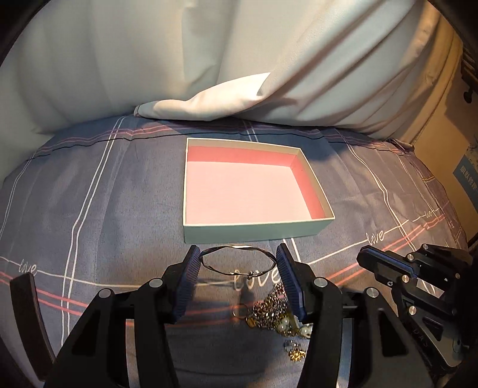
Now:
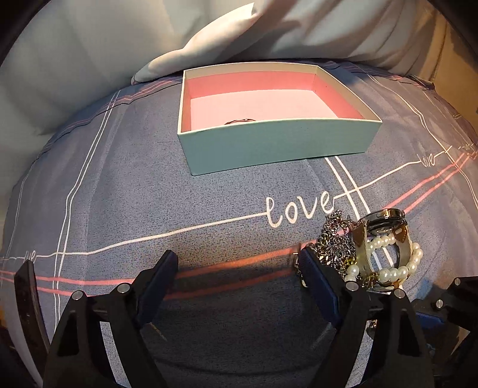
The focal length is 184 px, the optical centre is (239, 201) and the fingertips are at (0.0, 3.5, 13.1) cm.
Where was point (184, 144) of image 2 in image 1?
[185, 229]
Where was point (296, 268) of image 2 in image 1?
[248, 317]
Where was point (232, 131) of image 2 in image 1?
[221, 227]
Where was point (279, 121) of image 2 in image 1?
[253, 224]
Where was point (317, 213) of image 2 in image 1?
[267, 282]
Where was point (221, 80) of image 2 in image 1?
[217, 151]
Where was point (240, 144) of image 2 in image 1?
[223, 233]
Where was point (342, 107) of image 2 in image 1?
[309, 194]
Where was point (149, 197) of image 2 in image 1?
[153, 254]
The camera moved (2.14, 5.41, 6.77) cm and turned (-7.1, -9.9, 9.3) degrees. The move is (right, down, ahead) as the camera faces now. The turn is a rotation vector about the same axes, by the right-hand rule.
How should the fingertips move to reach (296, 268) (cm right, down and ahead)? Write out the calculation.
Same point in image 1: (248, 317)
Lens distortion: too large to triangulate
Depth ≈ 11.1 cm
Right of the camera ≈ 3.8 cm
Down from the camera ≈ 4.5 cm
From the fingertips = (right, down, depth) - fingertips = (3.8, 4.5, 11.1) - (0.0, 3.5, 13.1) = (3.8, 1.0, -2.0) cm
Is that point where the fingertips would close? maybe
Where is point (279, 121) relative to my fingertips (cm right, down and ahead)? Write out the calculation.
Same point in image 1: (253, 224)
Lens distortion: too large to triangulate
Depth ≈ 12.3 cm
Right of the camera ≈ 2.9 cm
Down from the camera ≈ -5.8 cm
From the fingertips = (right, down, depth) - fingertips = (2.9, -5.8, 12.3) - (0.0, 3.5, 13.1) = (2.9, -9.3, -0.8) cm
Is that point where the fingertips would close? no
